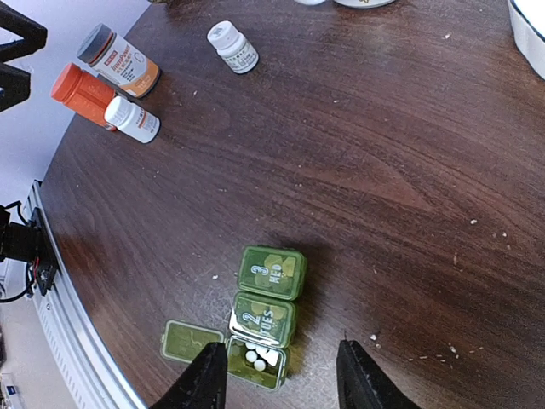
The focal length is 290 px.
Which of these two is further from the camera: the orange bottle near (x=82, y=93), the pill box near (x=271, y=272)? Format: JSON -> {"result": "orange bottle"}
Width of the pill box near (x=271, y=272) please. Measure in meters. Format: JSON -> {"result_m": 0.028}
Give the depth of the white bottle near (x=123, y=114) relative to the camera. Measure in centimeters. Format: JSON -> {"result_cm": 26.0}
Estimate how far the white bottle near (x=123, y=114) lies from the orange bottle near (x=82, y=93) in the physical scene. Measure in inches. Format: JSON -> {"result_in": 3.7}
